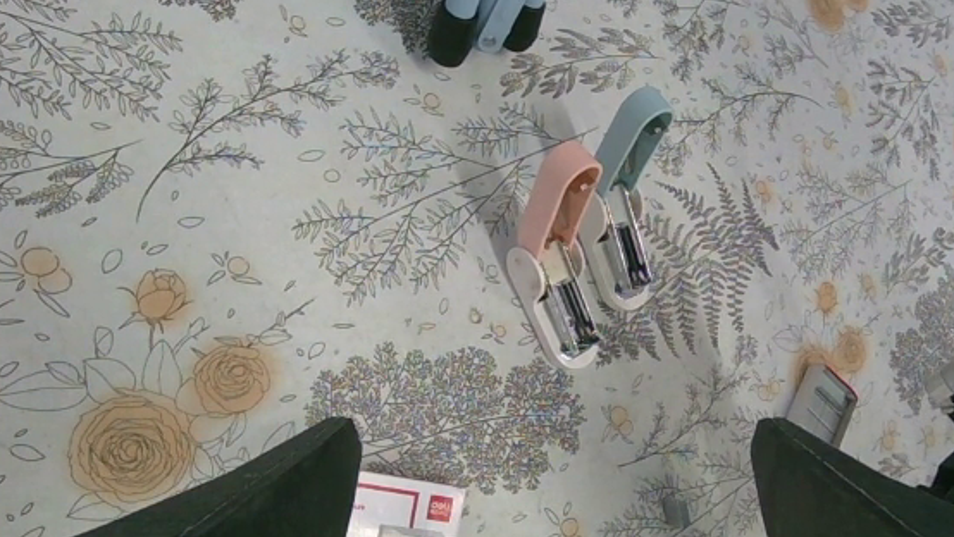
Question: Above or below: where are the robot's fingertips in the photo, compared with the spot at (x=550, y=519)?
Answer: above

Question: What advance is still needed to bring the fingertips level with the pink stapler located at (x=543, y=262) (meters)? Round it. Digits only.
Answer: 0.16

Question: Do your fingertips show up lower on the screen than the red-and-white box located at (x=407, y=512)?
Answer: no

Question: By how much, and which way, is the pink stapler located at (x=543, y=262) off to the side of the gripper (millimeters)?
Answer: left by 10

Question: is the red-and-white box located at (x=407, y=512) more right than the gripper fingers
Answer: no

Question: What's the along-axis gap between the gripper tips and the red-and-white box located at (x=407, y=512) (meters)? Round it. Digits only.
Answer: 0.05

